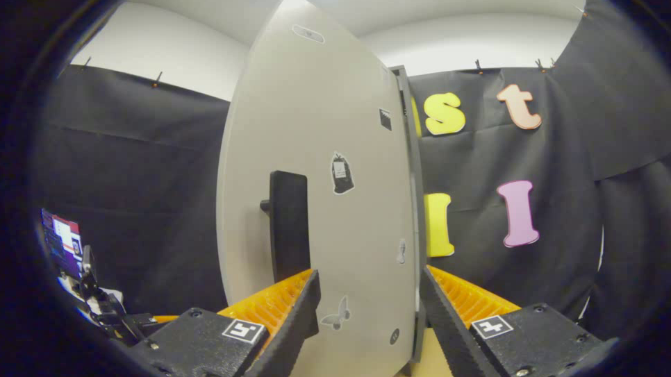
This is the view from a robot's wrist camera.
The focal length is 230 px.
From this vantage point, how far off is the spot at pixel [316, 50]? around 9 inches
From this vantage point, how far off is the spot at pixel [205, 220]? around 35 inches
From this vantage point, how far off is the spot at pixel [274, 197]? around 6 inches
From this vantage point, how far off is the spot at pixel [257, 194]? around 6 inches
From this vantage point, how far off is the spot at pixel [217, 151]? around 39 inches
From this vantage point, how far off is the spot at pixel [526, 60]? around 26 inches
